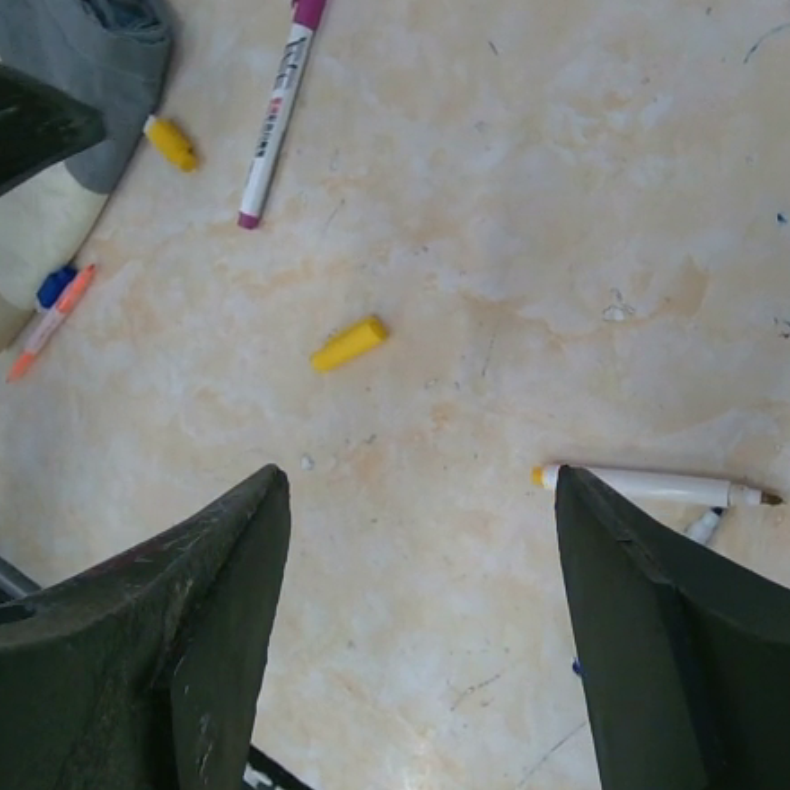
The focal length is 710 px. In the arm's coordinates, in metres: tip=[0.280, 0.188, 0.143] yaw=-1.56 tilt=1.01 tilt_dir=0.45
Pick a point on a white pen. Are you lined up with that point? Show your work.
White pen: at (645, 487)
Where the gripper would land, going straight down: (628, 432)
Gap right in the image ≈ 0.009 m
Gap up in the image ≈ -0.019 m
Image right, in the arm's axes = (cos(yaw), sin(yaw)) = (cos(-1.56), sin(-1.56)) = (0.011, -1.000)
Image up, in the arm's axes = (-sin(yaw), cos(yaw)) = (1.000, 0.011)
Move = gap right × image right + gap up × image up = 0.009 × (0.011, -1.000) + (-0.019) × (1.000, 0.011) = (-0.019, -0.009) m
Target = tip + move = (0.280, 0.188) + (-0.019, -0.009) = (0.261, 0.179) m
Distance to move = √((-0.019)² + (-0.009)²) = 0.021 m
Lined up (within 0.02 m)? 0.021 ≥ 0.02, so no
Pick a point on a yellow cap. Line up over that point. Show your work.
Yellow cap: at (365, 334)
Where the gripper would land, going straight down: (628, 432)
Gap right in the image ≈ -0.115 m
Gap up in the image ≈ 0.037 m
Image right, in the arm's axes = (cos(yaw), sin(yaw)) = (cos(-1.56), sin(-1.56)) = (0.011, -1.000)
Image up, in the arm's axes = (-sin(yaw), cos(yaw)) = (1.000, 0.011)
Move = gap right × image right + gap up × image up = -0.115 × (0.011, -1.000) + 0.037 × (1.000, 0.011) = (0.036, 0.115) m
Target = tip + move = (0.280, 0.188) + (0.036, 0.115) = (0.316, 0.303) m
Distance to move = √(0.036² + 0.115²) = 0.121 m
Already lined up (within 0.02 m)? 0.121 ≥ 0.02, so no
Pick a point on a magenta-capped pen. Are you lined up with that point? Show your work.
Magenta-capped pen: at (273, 128)
Where the gripper would land, going straight down: (628, 432)
Gap right in the image ≈ -0.171 m
Gap up in the image ≈ 0.139 m
Image right, in the arm's axes = (cos(yaw), sin(yaw)) = (cos(-1.56), sin(-1.56)) = (0.011, -1.000)
Image up, in the arm's axes = (-sin(yaw), cos(yaw)) = (1.000, 0.011)
Move = gap right × image right + gap up × image up = -0.171 × (0.011, -1.000) + 0.139 × (1.000, 0.011) = (0.137, 0.173) m
Target = tip + move = (0.280, 0.188) + (0.137, 0.173) = (0.417, 0.361) m
Distance to move = √(0.137² + 0.173²) = 0.221 m
Lined up (within 0.02 m)? 0.221 ≥ 0.02, so no
